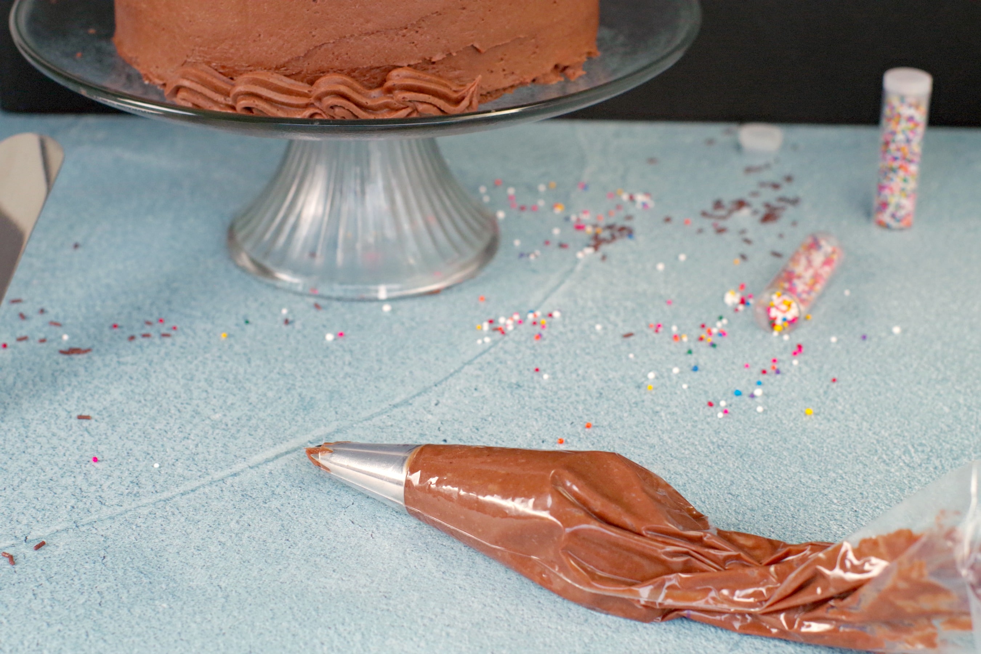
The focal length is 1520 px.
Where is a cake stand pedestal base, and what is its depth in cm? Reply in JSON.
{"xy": [364, 222], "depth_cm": 64.1}
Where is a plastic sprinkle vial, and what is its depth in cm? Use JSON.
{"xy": [900, 144], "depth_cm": 67.5}
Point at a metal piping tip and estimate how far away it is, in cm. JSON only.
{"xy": [367, 468], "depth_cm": 52.5}
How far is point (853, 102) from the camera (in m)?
0.80
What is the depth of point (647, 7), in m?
0.65
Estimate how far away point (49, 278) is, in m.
0.65
